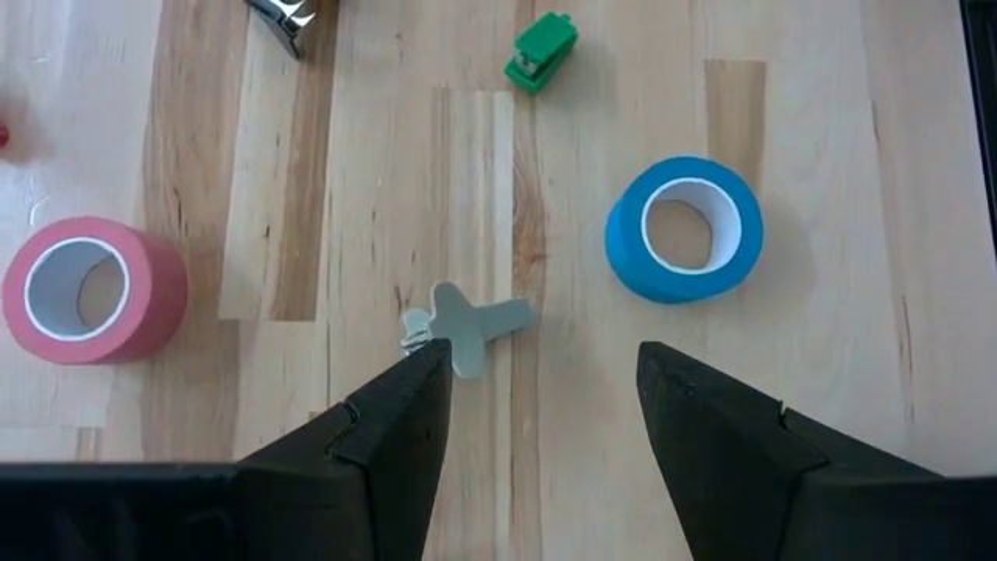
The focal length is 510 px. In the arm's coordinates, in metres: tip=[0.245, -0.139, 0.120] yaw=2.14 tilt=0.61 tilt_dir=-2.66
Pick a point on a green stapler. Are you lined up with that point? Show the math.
Green stapler: at (542, 49)
Spot straight below the gripper: (508, 396)
Offset right in the image ≈ 0.013 m
Offset up in the image ≈ 0.153 m
Image right, in the arm's axes = (cos(yaw), sin(yaw)) = (cos(2.14), sin(2.14)) = (-0.539, 0.842)
Image up, in the arm's axes = (-sin(yaw), cos(yaw)) = (-0.842, -0.539)
Move = offset right × image right + offset up × image up = 0.013 × (-0.539, 0.842) + 0.153 × (-0.842, -0.539) = (-0.136, -0.072) m
Target = tip + move = (0.245, -0.139) + (-0.136, -0.072) = (0.109, -0.211) m
Distance to move = √((-0.136)² + (-0.072)²) = 0.154 m
Lined up (within 0.02 m)? 0.154 ≥ 0.02, so no
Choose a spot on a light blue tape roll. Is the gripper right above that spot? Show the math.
Light blue tape roll: at (684, 229)
Spot straight below the gripper: (508, 396)
Offset right in the image ≈ 0.083 m
Offset up in the image ≈ 0.076 m
Image right, in the arm's axes = (cos(yaw), sin(yaw)) = (cos(2.14), sin(2.14)) = (-0.539, 0.842)
Image up, in the arm's axes = (-sin(yaw), cos(yaw)) = (-0.842, -0.539)
Move = offset right × image right + offset up × image up = 0.083 × (-0.539, 0.842) + 0.076 × (-0.842, -0.539) = (-0.109, 0.029) m
Target = tip + move = (0.245, -0.139) + (-0.109, 0.029) = (0.136, -0.110) m
Distance to move = √((-0.109)² + 0.029²) = 0.113 m
Lined up (within 0.02 m)? 0.113 ≥ 0.02, so no
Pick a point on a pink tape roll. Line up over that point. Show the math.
Pink tape roll: at (91, 292)
Spot straight below the gripper: (508, 396)
Offset right in the image ≈ -0.191 m
Offset up in the image ≈ 0.045 m
Image right, in the arm's axes = (cos(yaw), sin(yaw)) = (cos(2.14), sin(2.14)) = (-0.539, 0.842)
Image up, in the arm's axes = (-sin(yaw), cos(yaw)) = (-0.842, -0.539)
Move = offset right × image right + offset up × image up = -0.191 × (-0.539, 0.842) + 0.045 × (-0.842, -0.539) = (0.065, -0.185) m
Target = tip + move = (0.245, -0.139) + (0.065, -0.185) = (0.310, -0.324) m
Distance to move = √(0.065² + (-0.185)²) = 0.196 m
Lined up already (within 0.02 m)? 0.196 ≥ 0.02, so no
